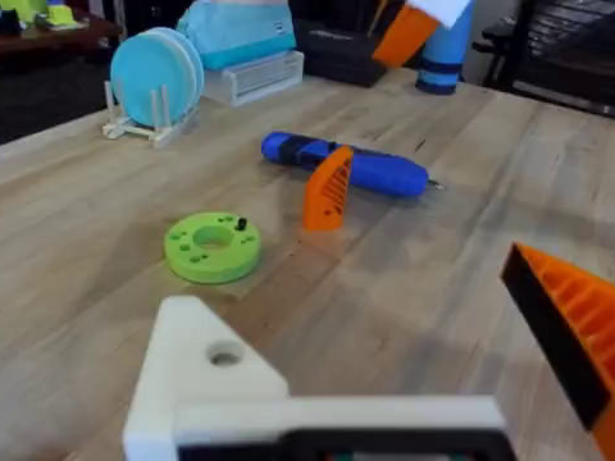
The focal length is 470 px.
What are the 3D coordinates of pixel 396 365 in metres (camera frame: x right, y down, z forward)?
(0.068, 0.104, 0.360)

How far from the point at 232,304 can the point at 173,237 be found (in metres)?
0.092

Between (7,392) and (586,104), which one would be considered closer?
(7,392)

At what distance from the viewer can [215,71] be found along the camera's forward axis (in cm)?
71.9

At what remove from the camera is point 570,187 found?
24.62 inches

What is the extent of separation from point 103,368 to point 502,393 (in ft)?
0.962

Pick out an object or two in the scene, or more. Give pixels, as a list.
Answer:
- empty holder (206, 372)

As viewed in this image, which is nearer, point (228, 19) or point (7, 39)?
point (228, 19)

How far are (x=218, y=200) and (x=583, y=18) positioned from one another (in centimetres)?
165.5

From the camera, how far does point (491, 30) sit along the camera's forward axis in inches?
72.53

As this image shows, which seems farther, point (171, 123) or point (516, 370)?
point (171, 123)

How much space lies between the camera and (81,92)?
9.221 ft

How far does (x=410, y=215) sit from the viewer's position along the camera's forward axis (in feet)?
1.752

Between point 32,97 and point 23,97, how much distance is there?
48 mm

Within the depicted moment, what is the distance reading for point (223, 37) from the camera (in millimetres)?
712

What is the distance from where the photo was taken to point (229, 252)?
41.8cm

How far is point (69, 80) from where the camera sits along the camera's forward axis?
117.02 inches

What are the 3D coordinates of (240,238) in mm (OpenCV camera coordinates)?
(-63, 8, 436)
